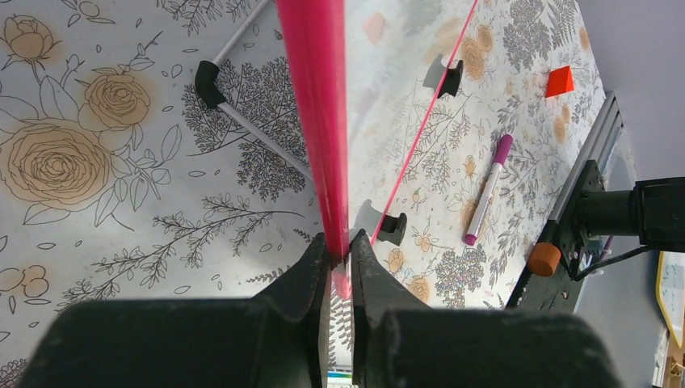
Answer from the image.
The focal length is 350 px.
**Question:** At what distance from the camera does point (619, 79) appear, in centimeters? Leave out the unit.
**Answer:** 64.3

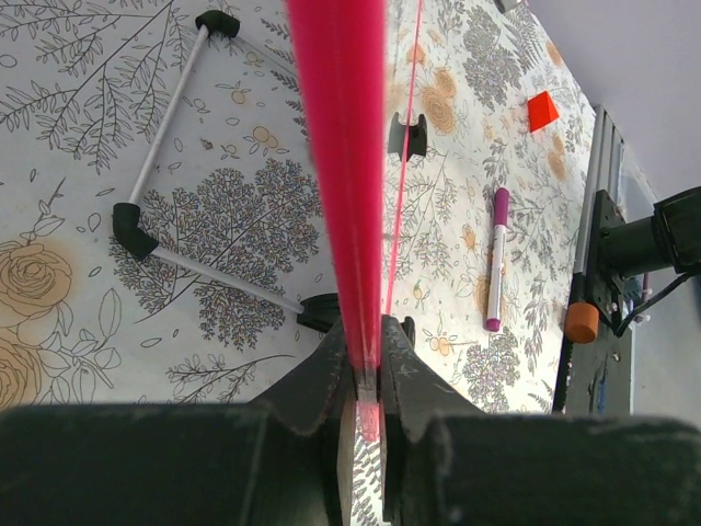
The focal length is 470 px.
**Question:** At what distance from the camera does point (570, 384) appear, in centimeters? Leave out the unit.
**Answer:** 42.4

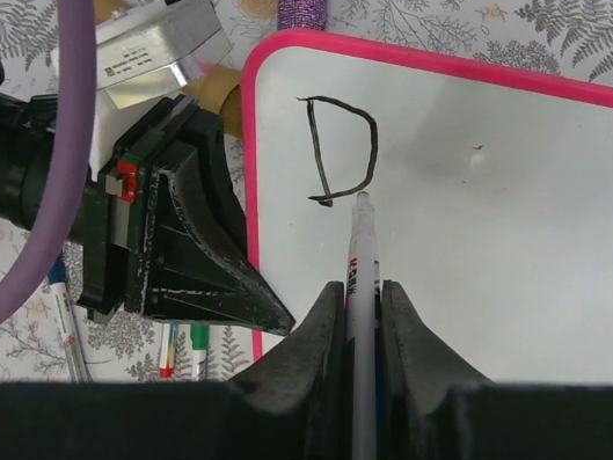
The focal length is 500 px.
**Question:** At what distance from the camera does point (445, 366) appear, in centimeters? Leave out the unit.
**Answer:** 8.2

